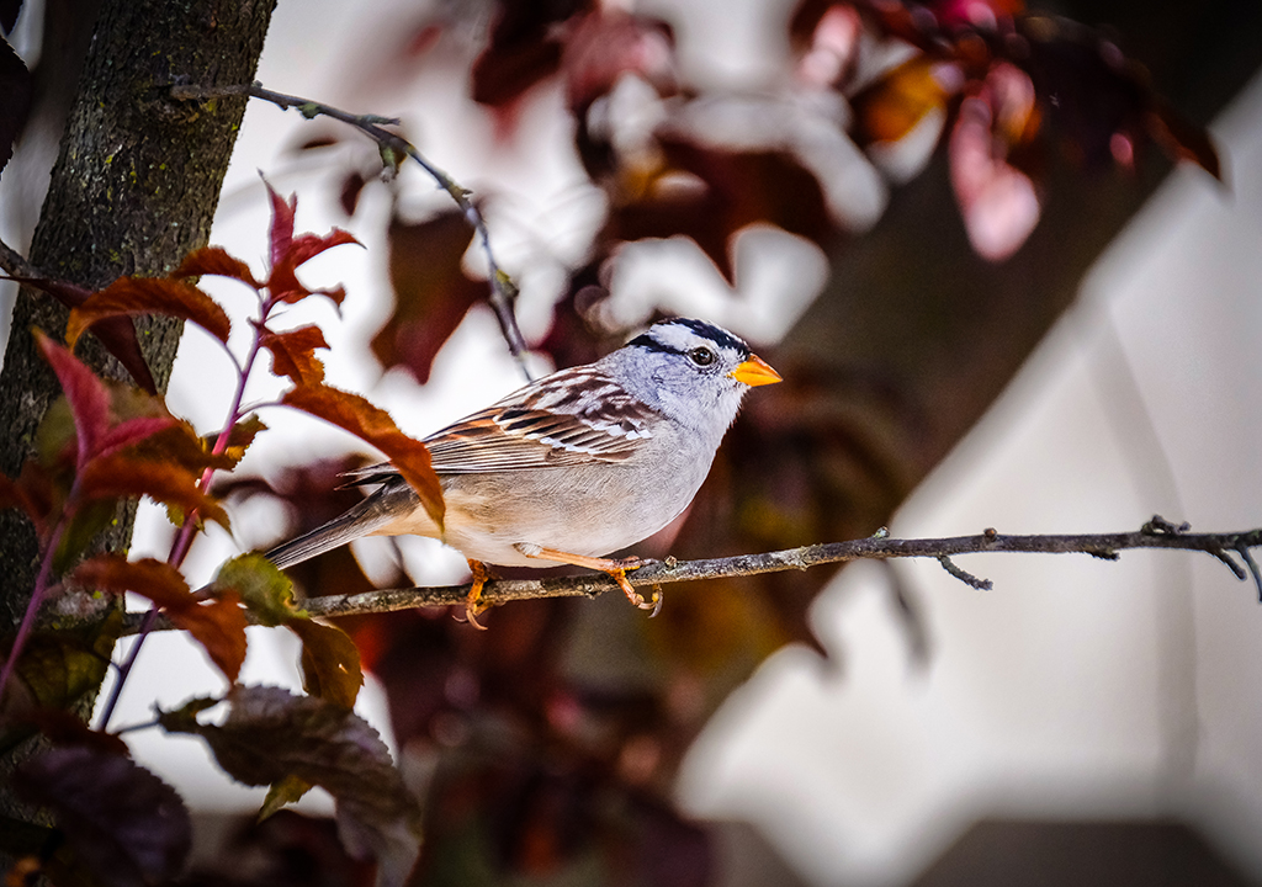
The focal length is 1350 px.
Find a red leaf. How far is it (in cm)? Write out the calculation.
Location: (425, 291)
Opposite edges: (408, 368), (444, 212)
Apparent size = sqrt((444 - 408)^2 + (368 - 212)^2) = 160 px
True size: about 5.4 cm
Distance = focal length * true size / apparent size = 1350 * 5.4 / 160 = 45.6 cm
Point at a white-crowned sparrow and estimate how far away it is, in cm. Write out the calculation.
Location: (569, 458)
Opposite edges: (277, 564), (774, 371)
Apparent size = sqrt((774 - 277)^2 + (564 - 371)^2) = 533 px
True size: about 17.1 cm
Distance = focal length * true size / apparent size = 1350 * 17.1 / 533 = 43.3 cm
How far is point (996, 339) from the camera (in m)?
0.59
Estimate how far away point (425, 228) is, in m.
0.46
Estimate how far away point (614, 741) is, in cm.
51.3
